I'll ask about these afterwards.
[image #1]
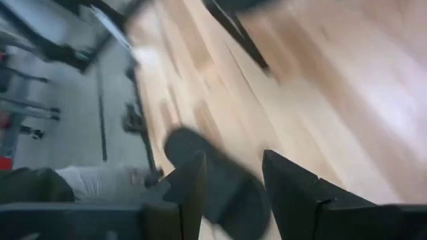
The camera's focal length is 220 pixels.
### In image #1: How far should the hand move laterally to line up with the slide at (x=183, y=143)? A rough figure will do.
Just about 3 in left.

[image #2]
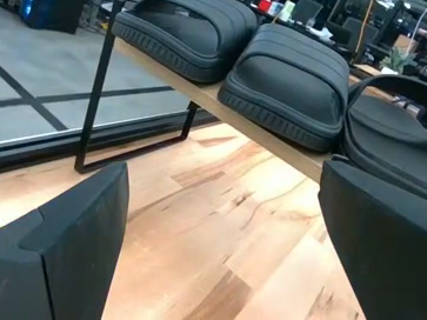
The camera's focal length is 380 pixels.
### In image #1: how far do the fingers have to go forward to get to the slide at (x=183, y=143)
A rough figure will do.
Around 11 in forward.

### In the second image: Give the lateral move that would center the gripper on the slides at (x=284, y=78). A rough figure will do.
Just about 2 in right.

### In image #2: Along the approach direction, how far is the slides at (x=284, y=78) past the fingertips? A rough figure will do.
Roughly 6 in ahead of the tips.

